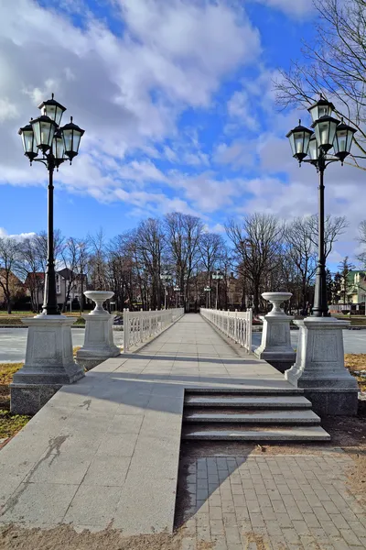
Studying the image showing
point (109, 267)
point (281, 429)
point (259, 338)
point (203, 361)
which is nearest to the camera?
point (281, 429)

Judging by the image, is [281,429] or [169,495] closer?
[169,495]

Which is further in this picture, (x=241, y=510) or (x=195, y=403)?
(x=195, y=403)

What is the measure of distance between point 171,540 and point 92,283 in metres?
57.2

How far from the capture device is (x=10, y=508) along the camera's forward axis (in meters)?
3.22

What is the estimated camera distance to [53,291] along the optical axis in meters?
6.82

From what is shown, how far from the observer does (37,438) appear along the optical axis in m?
4.36

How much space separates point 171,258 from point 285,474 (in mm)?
58689

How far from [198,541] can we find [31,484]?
5.37 ft

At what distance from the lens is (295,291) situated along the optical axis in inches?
2283

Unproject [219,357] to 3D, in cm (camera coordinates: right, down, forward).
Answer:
(89, 202, 956)

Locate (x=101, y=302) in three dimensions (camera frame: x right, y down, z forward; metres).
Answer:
(-2.02, 0.67, 9.54)

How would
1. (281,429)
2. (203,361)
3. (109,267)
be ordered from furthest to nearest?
(109,267), (203,361), (281,429)

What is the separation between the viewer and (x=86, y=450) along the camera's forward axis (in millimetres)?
4117

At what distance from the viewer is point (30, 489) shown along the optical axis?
3.47 m

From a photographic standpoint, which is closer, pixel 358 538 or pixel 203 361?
pixel 358 538

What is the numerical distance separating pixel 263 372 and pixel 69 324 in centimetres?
367

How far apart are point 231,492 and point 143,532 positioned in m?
1.00

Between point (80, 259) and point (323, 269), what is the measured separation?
5614 cm

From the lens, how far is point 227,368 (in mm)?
7746

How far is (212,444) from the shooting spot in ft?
15.7

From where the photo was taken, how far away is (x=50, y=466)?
3.84m

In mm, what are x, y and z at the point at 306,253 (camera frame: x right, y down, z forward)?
(15362, -2664, 47969)
